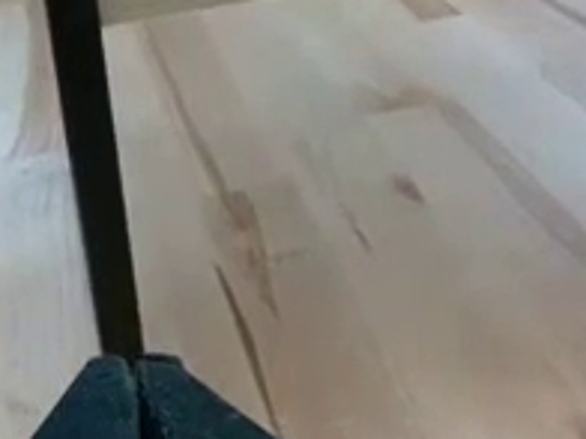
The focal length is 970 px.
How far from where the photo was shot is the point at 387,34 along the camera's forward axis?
1.805ft

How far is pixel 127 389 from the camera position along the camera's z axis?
94 millimetres

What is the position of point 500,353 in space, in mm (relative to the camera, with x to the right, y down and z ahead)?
(62, 42, 327)

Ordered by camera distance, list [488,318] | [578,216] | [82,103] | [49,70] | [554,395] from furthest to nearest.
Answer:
[49,70] > [578,216] > [488,318] > [554,395] > [82,103]

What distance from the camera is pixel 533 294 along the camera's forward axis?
1.160 feet

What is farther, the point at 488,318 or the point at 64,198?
the point at 64,198

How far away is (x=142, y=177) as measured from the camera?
1.412 ft

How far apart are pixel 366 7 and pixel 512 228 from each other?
0.237 m

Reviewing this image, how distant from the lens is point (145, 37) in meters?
0.569

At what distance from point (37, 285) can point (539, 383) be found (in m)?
0.177

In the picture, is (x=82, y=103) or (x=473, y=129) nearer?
(x=82, y=103)

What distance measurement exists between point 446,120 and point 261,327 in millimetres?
166

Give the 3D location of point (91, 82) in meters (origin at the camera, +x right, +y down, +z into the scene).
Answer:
(-0.045, -0.031, 0.216)

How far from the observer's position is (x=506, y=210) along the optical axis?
1.306 feet

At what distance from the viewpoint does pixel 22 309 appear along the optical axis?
1.149ft

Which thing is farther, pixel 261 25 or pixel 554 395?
pixel 261 25

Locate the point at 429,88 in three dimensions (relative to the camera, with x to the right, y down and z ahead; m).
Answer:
(0.061, -0.062, 0.491)

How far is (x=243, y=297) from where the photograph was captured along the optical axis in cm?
35.6

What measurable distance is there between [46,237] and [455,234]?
0.159 metres

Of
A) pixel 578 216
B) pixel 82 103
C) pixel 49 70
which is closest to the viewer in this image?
pixel 82 103

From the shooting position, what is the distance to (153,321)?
1.129ft

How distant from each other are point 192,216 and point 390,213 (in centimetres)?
7.7

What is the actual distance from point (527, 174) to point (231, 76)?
167mm
